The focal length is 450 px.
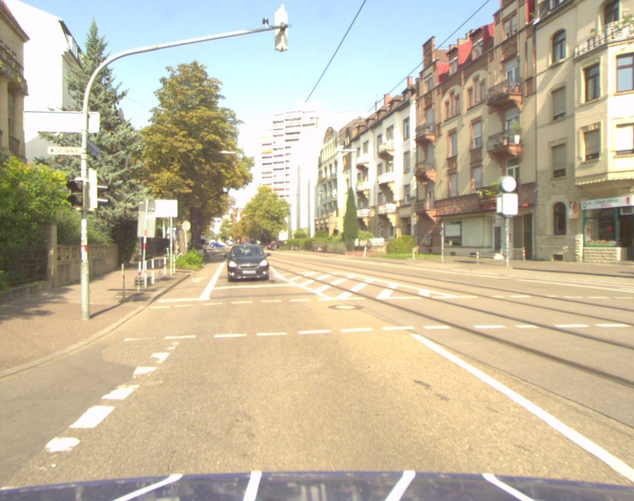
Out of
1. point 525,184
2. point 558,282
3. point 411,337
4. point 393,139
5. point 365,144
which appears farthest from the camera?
point 365,144

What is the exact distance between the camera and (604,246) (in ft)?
86.9

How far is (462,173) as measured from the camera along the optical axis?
39.4 m

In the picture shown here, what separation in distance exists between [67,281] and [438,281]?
13.9 m

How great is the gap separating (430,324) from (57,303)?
907cm

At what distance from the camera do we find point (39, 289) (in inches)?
467

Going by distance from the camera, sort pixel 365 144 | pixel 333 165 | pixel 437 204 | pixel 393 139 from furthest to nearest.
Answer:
pixel 333 165, pixel 365 144, pixel 393 139, pixel 437 204

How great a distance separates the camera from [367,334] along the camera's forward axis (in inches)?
317

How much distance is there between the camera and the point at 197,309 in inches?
438

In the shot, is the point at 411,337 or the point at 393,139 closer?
the point at 411,337

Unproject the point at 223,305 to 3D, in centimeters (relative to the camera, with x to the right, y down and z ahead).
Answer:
(-255, 145, 1163)

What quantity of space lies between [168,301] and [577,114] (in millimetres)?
24534

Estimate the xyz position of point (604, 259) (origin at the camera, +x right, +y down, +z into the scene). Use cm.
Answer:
(1493, 44, 2642)

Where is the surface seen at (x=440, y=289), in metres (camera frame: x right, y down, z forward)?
(3.91, 1.26, 15.65)

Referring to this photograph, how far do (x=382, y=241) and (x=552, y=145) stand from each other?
25.8 meters

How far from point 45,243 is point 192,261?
1433cm

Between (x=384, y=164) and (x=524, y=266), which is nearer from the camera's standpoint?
(x=524, y=266)

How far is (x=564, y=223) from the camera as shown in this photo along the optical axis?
30.7m

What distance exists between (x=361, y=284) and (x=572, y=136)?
61.9 ft

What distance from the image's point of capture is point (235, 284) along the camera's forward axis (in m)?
17.7

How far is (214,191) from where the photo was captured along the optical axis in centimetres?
4644

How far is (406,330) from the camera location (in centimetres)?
850

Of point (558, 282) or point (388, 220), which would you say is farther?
point (388, 220)
